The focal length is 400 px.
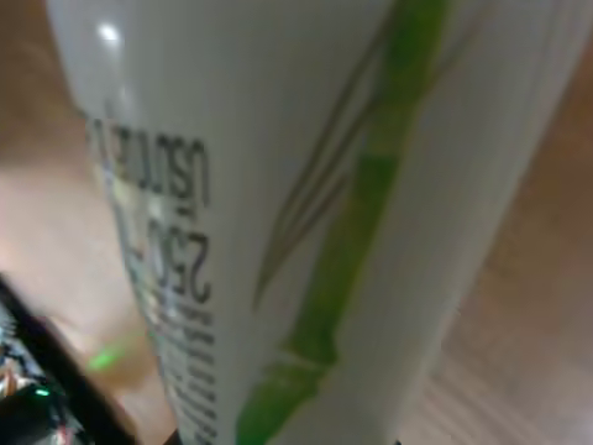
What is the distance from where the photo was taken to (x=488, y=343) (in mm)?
170

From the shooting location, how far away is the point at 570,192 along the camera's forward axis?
13.9cm

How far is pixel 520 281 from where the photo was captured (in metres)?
0.156

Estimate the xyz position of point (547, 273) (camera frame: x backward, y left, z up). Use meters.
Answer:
(-0.150, -0.092, -0.019)

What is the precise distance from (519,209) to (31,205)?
40.7 cm

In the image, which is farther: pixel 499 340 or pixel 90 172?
pixel 90 172

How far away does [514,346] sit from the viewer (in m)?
0.165

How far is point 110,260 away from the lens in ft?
1.051

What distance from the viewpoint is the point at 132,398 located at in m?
0.373

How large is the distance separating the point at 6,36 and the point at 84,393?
14.11 inches

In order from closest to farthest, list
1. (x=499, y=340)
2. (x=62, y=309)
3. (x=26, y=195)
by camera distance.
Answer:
(x=499, y=340) < (x=26, y=195) < (x=62, y=309)

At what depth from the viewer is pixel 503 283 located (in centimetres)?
15.9

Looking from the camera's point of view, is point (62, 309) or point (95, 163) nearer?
point (95, 163)

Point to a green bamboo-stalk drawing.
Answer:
[374, 161]

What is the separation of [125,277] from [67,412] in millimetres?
236

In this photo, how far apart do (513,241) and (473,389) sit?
0.072 m

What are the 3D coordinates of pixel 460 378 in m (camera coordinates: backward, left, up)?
(-0.182, -0.073, -0.070)

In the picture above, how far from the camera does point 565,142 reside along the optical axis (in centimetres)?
13.5
